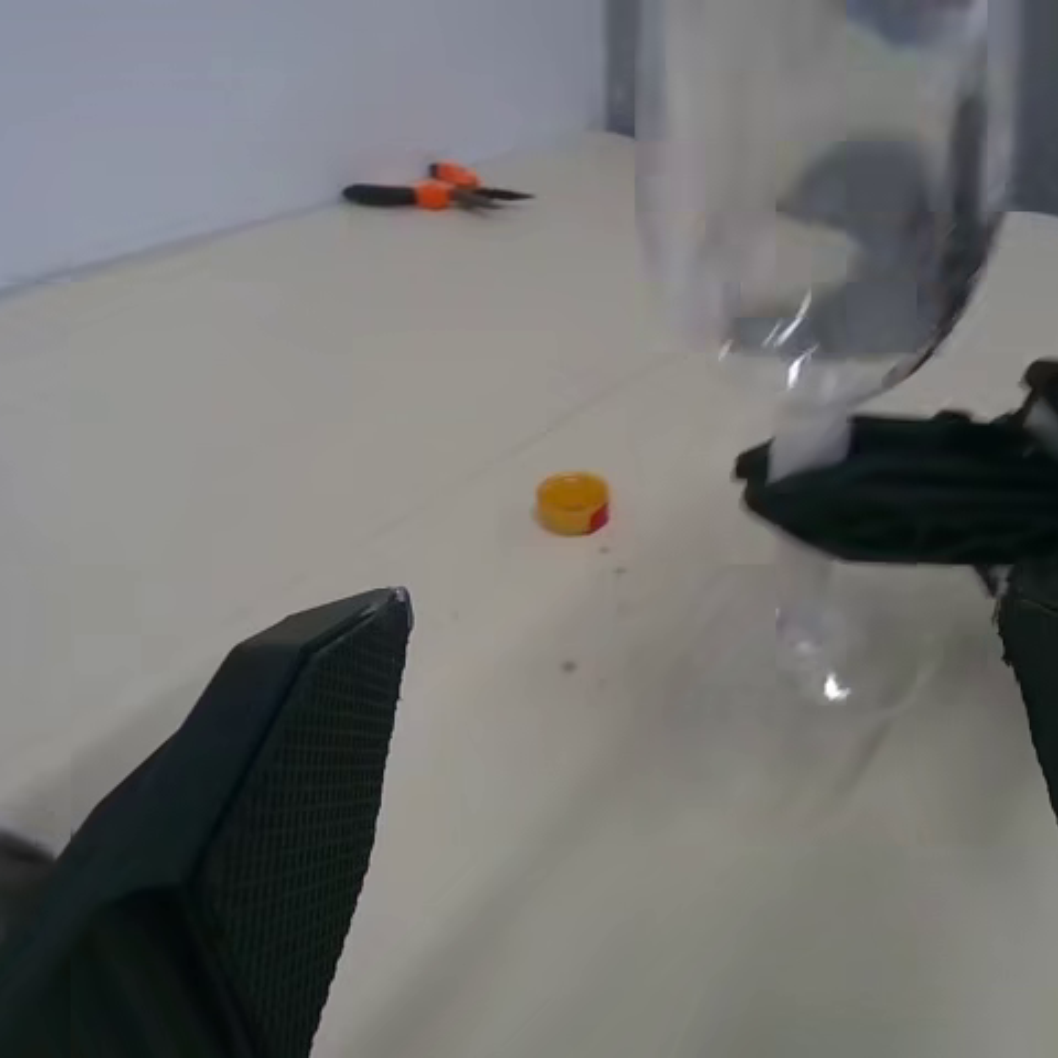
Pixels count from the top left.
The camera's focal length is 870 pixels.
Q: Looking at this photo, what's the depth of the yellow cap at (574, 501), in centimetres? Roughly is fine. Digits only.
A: 35
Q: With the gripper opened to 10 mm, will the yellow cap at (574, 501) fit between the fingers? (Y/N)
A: N.
